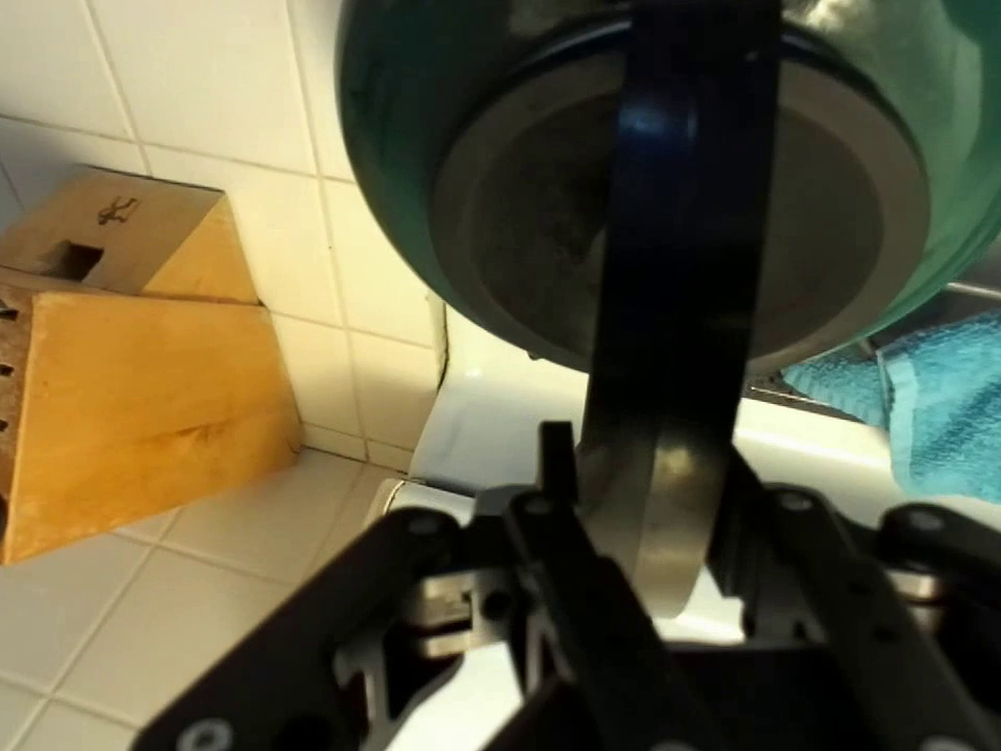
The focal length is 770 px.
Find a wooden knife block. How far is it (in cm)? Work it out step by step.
Position in the image: (142, 402)
Edge pixels: (69, 543), (90, 285)
Apparent size = √((90 - 69)² + (543 - 285)²) = 259 px
Actual size ≈ 12.9 cm
Distance from the camera = focal length × actual size / apparent size = 770 × 12.9 / 259 = 38.4 cm
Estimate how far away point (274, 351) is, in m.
0.532
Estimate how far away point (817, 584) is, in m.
0.098
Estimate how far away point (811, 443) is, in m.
0.453
